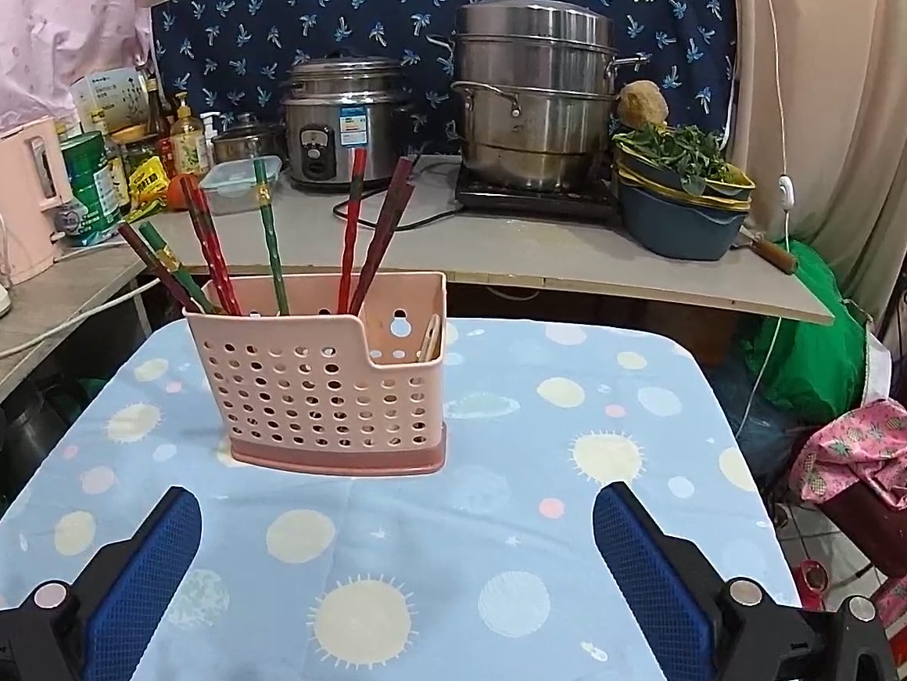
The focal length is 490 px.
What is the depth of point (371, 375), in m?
0.332
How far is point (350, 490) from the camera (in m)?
0.371
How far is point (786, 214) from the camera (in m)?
0.637
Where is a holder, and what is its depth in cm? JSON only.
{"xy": [313, 390], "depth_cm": 34.4}
